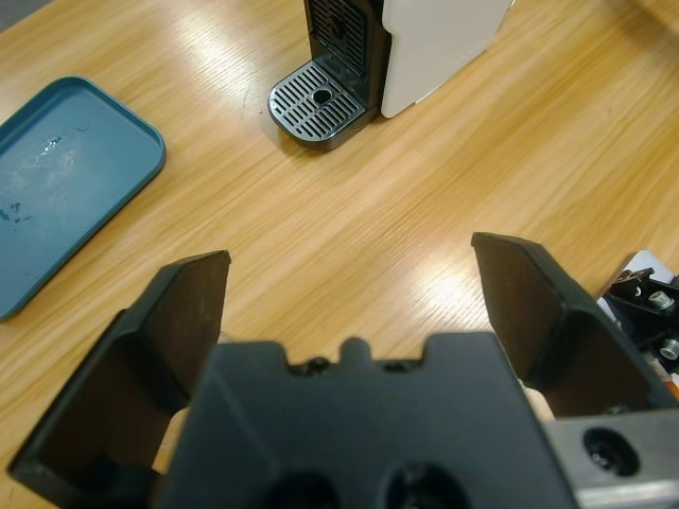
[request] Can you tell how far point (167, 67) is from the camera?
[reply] 13.6 inches from the camera.
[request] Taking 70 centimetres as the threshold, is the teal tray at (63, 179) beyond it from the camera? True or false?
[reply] false
